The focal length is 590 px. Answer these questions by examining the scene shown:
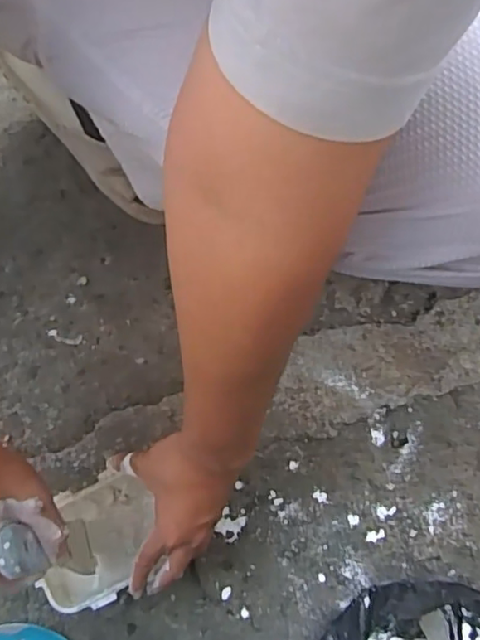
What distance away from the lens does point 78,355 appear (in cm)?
63.3

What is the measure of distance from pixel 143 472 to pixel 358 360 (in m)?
0.268

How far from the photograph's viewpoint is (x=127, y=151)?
0.552 meters

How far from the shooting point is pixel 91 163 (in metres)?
0.658

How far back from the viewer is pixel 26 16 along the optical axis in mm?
359

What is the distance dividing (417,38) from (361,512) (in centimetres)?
49.0

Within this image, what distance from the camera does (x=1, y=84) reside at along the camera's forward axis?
2.427 feet

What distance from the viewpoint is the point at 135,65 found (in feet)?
1.042

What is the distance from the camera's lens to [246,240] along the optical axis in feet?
0.821

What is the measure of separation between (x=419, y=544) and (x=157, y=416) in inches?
11.62

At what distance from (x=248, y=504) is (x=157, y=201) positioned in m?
0.312

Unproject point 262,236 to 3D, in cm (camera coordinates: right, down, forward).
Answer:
(0.9, -3.3, 24.5)

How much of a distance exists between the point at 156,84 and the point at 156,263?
37.0 centimetres

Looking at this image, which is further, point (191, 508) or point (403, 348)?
point (403, 348)

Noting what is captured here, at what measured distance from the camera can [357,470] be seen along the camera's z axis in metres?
0.603

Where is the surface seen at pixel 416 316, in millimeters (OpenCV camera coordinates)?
(193, -3, 653)

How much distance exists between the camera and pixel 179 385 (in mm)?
625

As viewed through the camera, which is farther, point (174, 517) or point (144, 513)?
point (144, 513)

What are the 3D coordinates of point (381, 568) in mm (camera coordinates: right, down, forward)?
(141, 247, 571)

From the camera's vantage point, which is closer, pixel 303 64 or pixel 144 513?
pixel 303 64

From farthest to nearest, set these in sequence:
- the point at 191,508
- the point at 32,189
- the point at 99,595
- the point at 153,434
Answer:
the point at 32,189 > the point at 153,434 > the point at 99,595 > the point at 191,508

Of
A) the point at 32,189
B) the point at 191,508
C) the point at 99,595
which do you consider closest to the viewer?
the point at 191,508

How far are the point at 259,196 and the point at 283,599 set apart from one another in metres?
0.461
